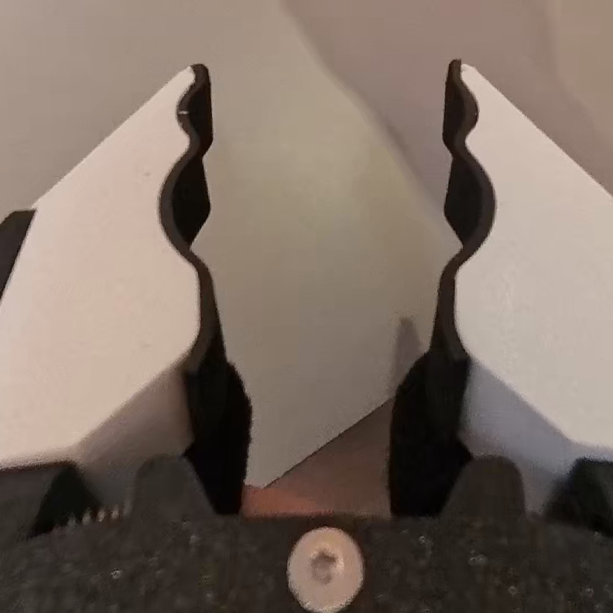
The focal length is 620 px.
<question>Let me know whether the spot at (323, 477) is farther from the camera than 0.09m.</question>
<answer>yes</answer>
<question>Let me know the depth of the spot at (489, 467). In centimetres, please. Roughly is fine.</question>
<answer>7cm</answer>
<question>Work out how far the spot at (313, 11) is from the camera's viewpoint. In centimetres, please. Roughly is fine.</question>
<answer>24cm</answer>
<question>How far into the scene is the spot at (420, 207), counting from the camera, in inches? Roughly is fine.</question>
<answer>9in</answer>
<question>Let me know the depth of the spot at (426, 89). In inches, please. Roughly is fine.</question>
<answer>9in</answer>
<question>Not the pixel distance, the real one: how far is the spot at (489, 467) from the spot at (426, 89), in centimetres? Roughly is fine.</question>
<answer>20cm</answer>
